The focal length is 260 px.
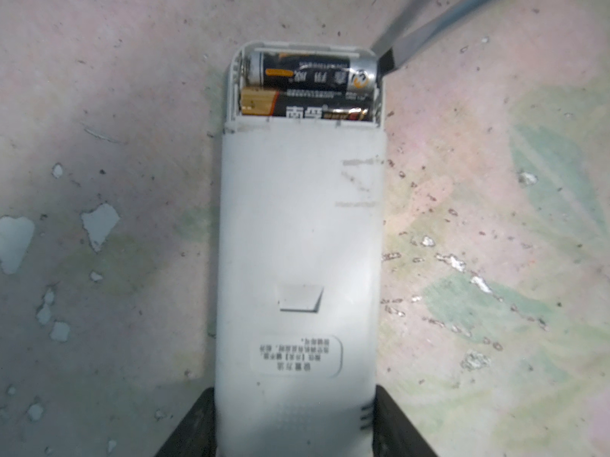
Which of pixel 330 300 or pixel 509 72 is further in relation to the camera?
pixel 509 72

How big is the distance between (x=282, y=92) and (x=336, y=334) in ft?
0.25

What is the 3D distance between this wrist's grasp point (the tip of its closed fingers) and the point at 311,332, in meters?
0.03

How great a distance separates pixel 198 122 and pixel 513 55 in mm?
121

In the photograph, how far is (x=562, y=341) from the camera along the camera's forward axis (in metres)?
0.10

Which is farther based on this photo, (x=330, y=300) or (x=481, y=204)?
(x=481, y=204)

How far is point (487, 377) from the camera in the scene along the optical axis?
3.84 inches

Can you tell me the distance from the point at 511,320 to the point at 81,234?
0.549 ft

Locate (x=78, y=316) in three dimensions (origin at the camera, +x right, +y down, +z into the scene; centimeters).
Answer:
(-8.8, 3.2, 9.2)

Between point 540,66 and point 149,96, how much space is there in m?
0.15

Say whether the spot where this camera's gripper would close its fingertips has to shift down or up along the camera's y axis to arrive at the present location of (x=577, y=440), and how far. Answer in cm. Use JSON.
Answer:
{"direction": "down", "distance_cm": 1.7}

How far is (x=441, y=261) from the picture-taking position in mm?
100

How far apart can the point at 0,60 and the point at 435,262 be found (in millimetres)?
182

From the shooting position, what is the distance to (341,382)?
8.0 cm

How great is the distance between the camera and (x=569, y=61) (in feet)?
0.35

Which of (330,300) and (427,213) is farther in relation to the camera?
(427,213)

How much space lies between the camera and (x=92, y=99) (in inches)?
3.87

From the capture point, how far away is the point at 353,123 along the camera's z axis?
0.09m

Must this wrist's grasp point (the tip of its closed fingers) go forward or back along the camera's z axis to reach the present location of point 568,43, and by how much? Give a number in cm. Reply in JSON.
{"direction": "forward", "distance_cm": 1.8}

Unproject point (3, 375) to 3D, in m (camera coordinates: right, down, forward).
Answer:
(-0.118, 0.053, 0.089)

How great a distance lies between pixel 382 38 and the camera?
4.12 inches

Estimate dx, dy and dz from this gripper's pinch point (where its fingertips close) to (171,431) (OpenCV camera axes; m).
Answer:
(-0.046, 0.015, 0.001)

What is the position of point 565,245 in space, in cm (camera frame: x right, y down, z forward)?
(9.8, 0.7, 10.2)

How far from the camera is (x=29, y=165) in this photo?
96 mm

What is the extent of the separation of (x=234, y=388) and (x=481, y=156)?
118 millimetres
